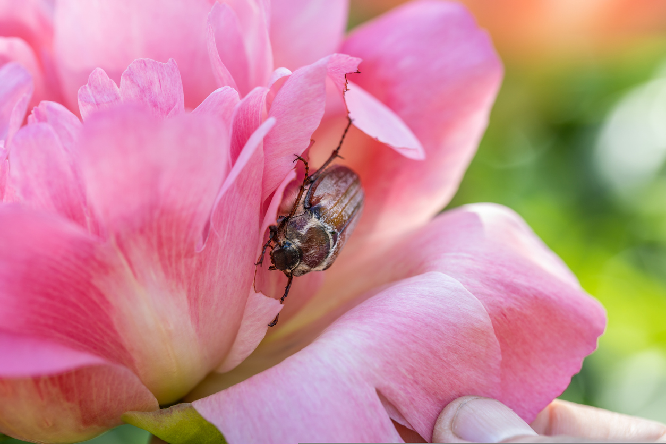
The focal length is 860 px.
Query: How wide is the pale pink petal at (503, 289), so I know how far to open the claw?
(A) 36 millimetres
(B) 78 millimetres
Result: (A) 36 millimetres
Query: How far does the pale pink petal at (503, 289) lie from the point of view of this shot?
(A) 167 millimetres
(B) 274 millimetres
Result: (A) 167 millimetres
